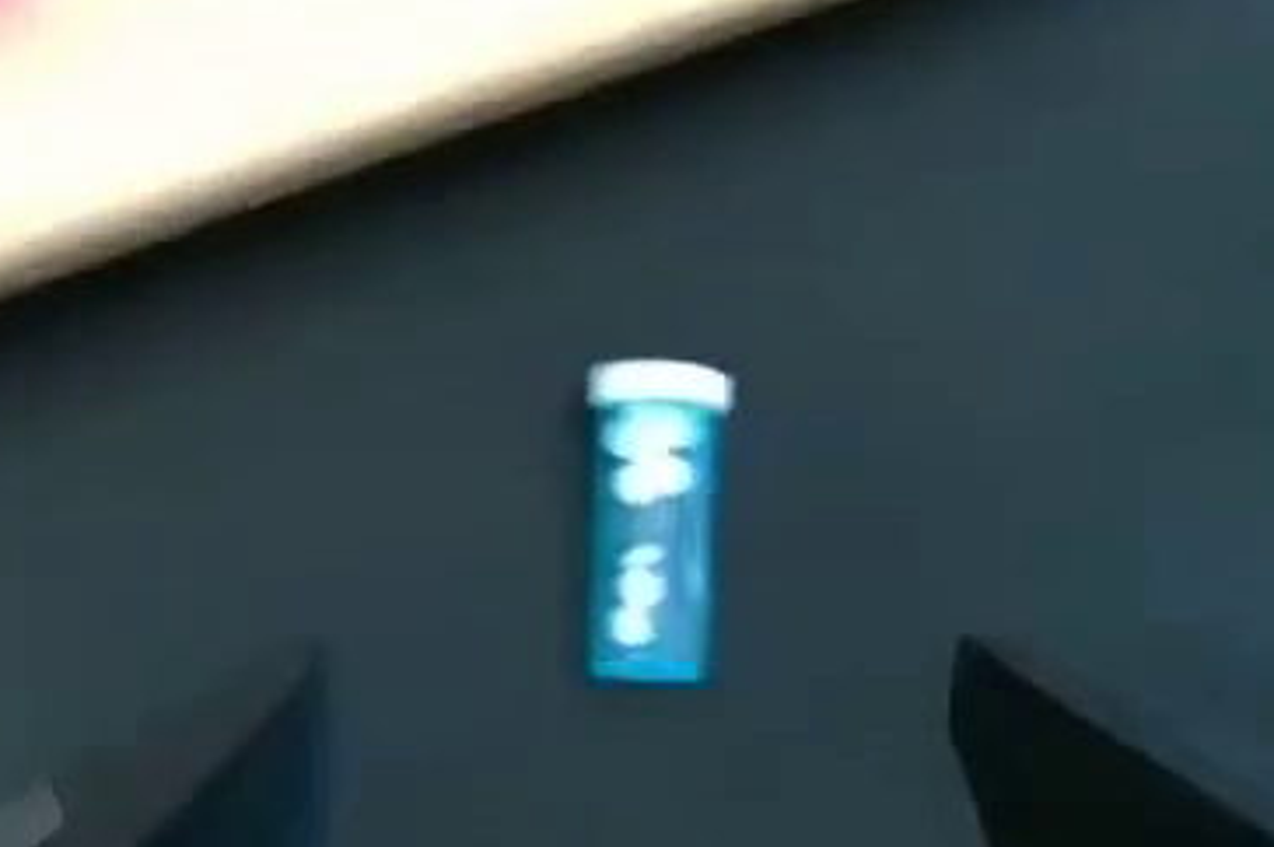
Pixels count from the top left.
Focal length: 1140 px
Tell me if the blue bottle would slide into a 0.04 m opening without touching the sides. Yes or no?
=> yes
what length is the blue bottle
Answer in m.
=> 0.069 m
